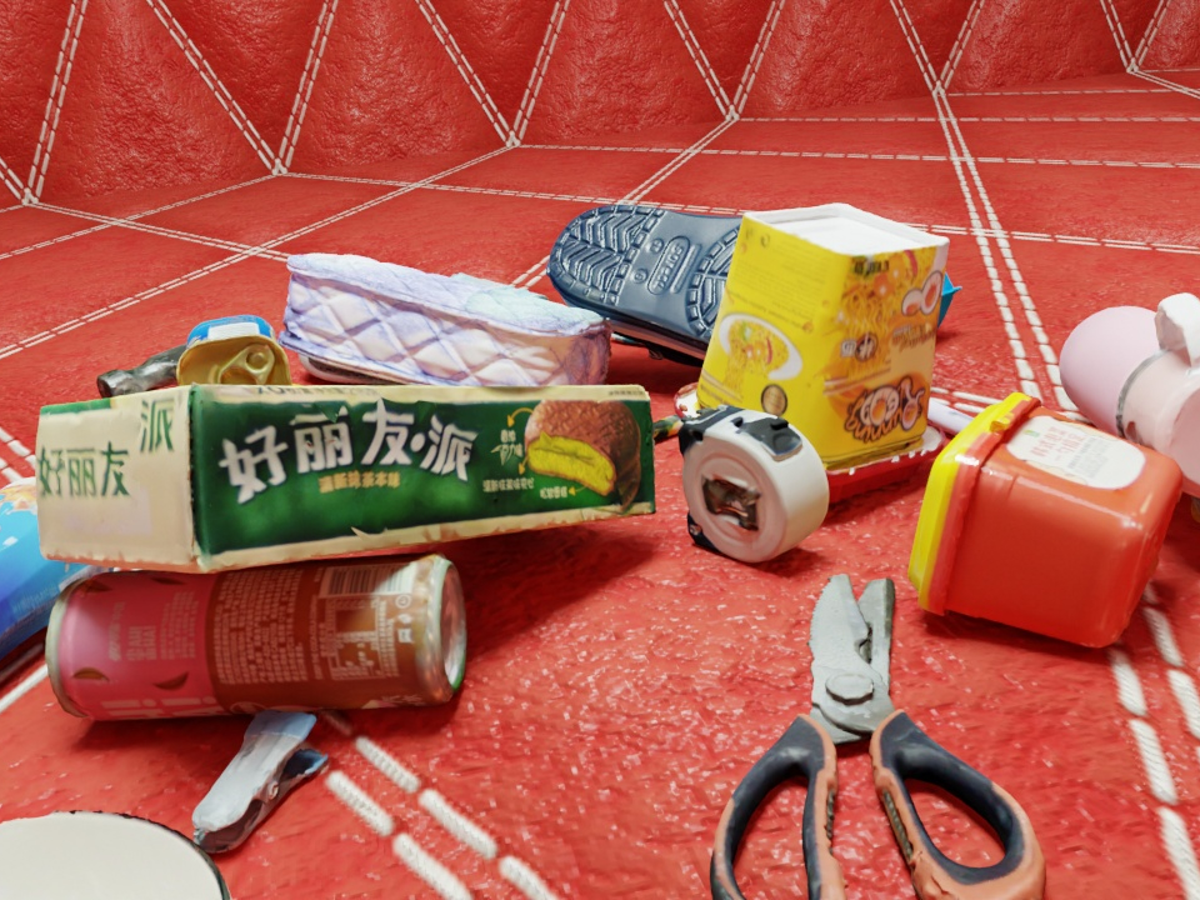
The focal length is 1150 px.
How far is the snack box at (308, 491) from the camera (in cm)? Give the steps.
Edges: (38, 479), (655, 479)
Physical span parallel to the image plane ≈ 25.7 cm
Span in the image = 655 - 38 = 617 px
Distance = focal length · physical span / span in the image = 1150 · 25.7 / 617 = 47.9 cm
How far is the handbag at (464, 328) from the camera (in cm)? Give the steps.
Edges: (284, 315), (609, 328)
Physical span parallel to the image plane ≈ 20.5 cm
Span in the image = √((609 - 284)² + (328 - 315)²) = 325 px
Distance = focal length · physical span / span in the image = 1150 · 20.5 / 325 = 72.5 cm
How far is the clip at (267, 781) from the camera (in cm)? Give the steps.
Edges: (193, 832), (315, 718)
Physical span parallel to the image plane ≈ 5.6 cm
Span in the image = √((315 - 193)² + (832 - 718)²) = 167 px
Distance = focal length · physical span / span in the image = 1150 · 5.6 / 167 = 38.6 cm
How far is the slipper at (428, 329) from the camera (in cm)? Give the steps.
Edges: (284, 313), (575, 342)
Physical span parallel to the image plane ≈ 21.7 cm
Span in the image = √((575 - 284)² + (342 - 313)²) = 292 px
Distance = focal length · physical span / span in the image = 1150 · 21.7 / 292 = 85.5 cm
